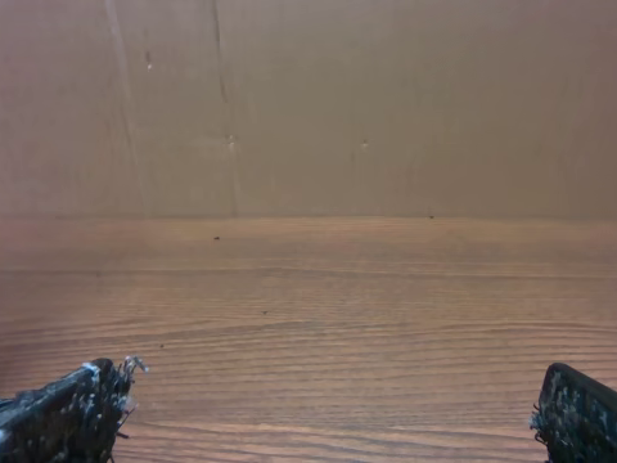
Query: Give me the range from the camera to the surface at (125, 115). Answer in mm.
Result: 611 mm.
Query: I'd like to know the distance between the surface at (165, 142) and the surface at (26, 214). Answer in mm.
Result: 272 mm.
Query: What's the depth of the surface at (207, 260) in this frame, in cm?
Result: 53 cm.
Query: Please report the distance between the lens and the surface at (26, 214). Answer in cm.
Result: 70 cm.
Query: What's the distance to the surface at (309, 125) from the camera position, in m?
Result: 0.59 m.
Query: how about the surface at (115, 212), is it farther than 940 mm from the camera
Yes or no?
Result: No.
